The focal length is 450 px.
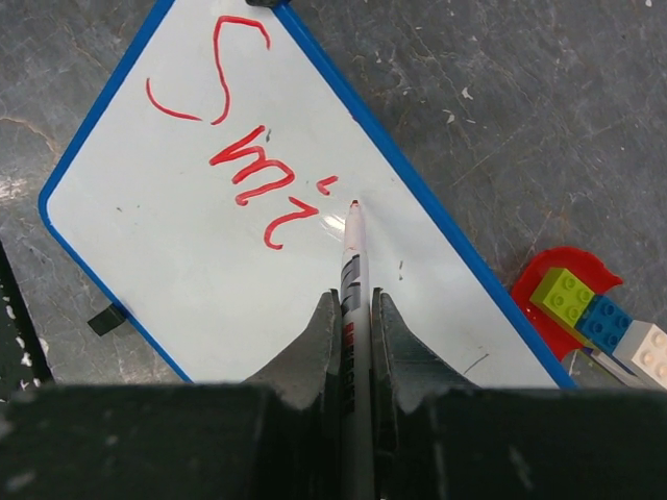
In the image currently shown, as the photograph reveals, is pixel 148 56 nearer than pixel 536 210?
Yes

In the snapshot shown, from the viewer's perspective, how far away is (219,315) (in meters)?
0.266

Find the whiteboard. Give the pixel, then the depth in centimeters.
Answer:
(154, 281), 27.2 centimeters

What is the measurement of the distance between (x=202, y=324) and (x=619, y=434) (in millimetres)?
265

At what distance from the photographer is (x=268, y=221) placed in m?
0.221

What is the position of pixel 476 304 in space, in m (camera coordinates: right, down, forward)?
(0.064, 0.025, 0.198)

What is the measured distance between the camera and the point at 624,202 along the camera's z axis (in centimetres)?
38.1

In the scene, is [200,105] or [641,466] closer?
[641,466]

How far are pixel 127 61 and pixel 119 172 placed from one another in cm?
5.9

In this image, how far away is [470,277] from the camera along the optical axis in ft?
0.632

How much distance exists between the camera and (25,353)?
31.0 centimetres

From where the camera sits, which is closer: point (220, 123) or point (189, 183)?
point (220, 123)

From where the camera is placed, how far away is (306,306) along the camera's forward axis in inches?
9.34

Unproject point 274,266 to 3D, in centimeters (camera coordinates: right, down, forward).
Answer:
(-3.0, 0.8, 23.3)

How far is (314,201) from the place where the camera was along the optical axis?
0.677 ft

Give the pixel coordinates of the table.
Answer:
[572, 125]

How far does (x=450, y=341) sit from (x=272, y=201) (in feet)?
0.354

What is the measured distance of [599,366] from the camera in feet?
1.231

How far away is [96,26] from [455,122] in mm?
266
